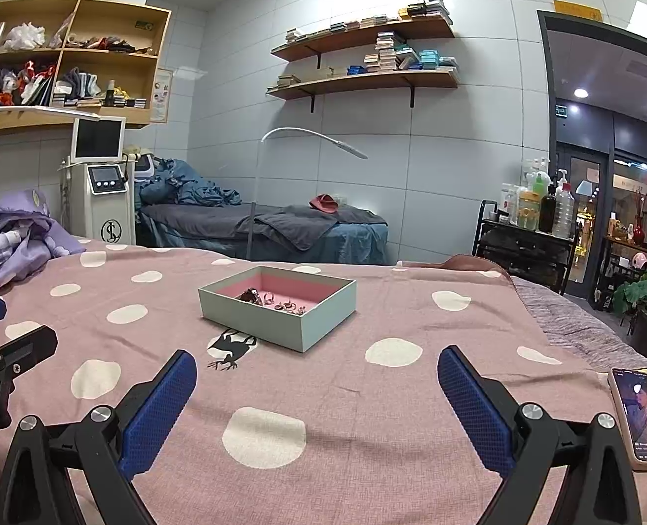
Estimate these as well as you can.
**Tell me how far it is between the shallow pale green box located at column 268, row 319 and the pink polka-dot bedspread located at column 343, row 449. Measure in inches. Digits only.**
8.2

**How far does the shallow pale green box located at column 268, row 319 lie from the point of view of this shot (inches)? Digits only.**
14.6

**Find out if the pink polka-dot bedspread located at column 343, row 449 is farther than 13 inches from the camera**
No

**Depth estimate for the surface at column 338, row 241, please. Measure in inches. Digits only.**
45.1

**At what distance from the camera does the surface at column 497, row 349 appear (inches)? Digits only.**
13.2

**If I'm looking through this camera, how far away is the surface at column 510, row 365 (inches)? Digits only.**
11.7

**What distance is there between the surface at column 431, row 84 and the surface at column 510, row 365 (inches)? Digits only.**
58.1

**Give the 3D distance separating the surface at column 397, row 132 and the surface at column 247, row 392. Measure in inches. Digits only.**
61.7

